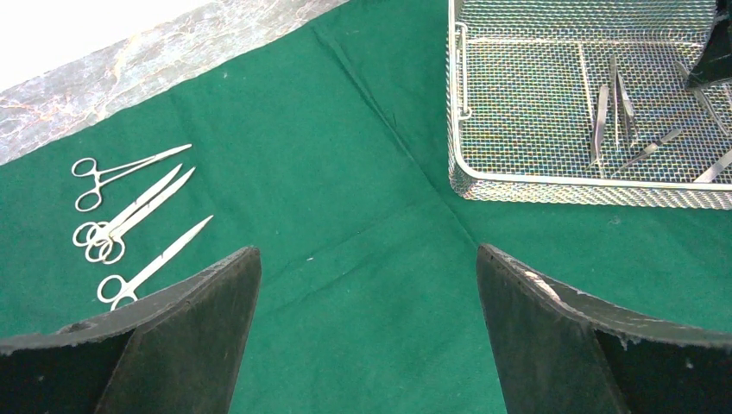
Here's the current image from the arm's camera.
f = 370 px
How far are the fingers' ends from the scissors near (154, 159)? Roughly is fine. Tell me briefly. 382 millimeters from the fingertips.
